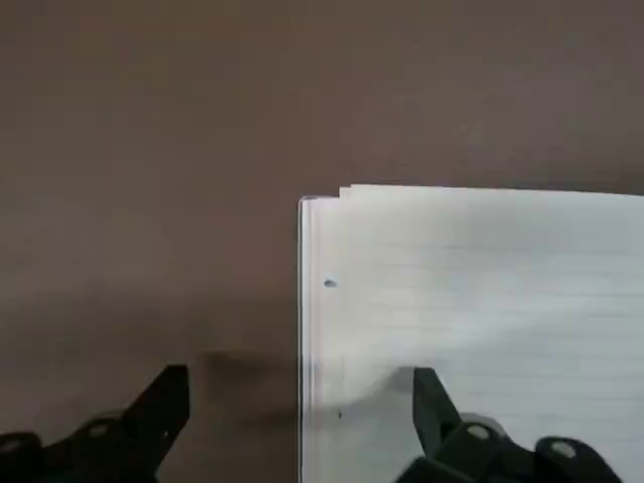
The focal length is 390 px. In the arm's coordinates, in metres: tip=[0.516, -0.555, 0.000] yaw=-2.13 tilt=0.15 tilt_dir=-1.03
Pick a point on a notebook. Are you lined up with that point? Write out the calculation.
Notebook: pixel (508, 291)
Where the gripper would land: (303, 373)
Offset right in the picture ≈ 0.081 m
Offset up in the picture ≈ 0.032 m
Picture right, in the arm's axes = (cos(yaw), sin(yaw)) = (cos(-2.13), sin(-2.13)) = (-0.531, -0.848)
Picture up, in the arm's axes = (-sin(yaw), cos(yaw)) = (0.848, -0.531)
Move = offset right · picture right + offset up · picture up = 0.081 · (-0.531, -0.848) + 0.032 · (0.848, -0.531) = (-0.016, -0.086) m
Target = tip + move = (0.516, -0.555) + (-0.016, -0.086) = (0.500, -0.641) m
Length of the move = √((-0.016)² + (-0.086)²) = 0.087 m
Lined up (within 0.02 m)? 0.087 ≥ 0.02, so no
